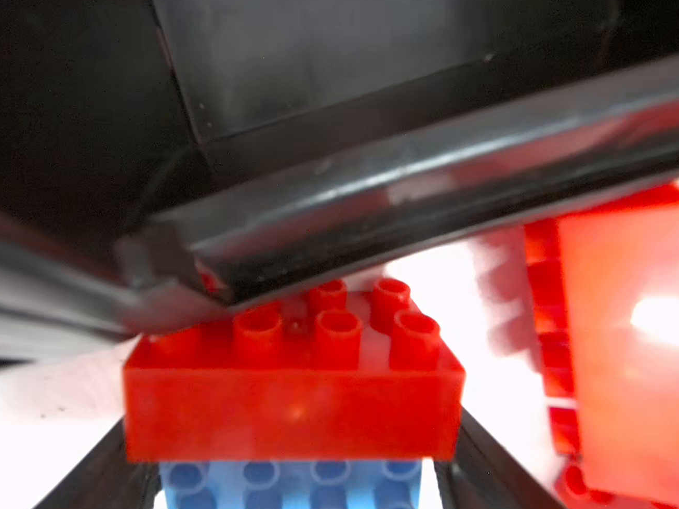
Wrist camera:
[request] My fingers vs the studs-up blue brick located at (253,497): how far apart, left to right (cm)?
[reply] 0.9 centimeters to the left.
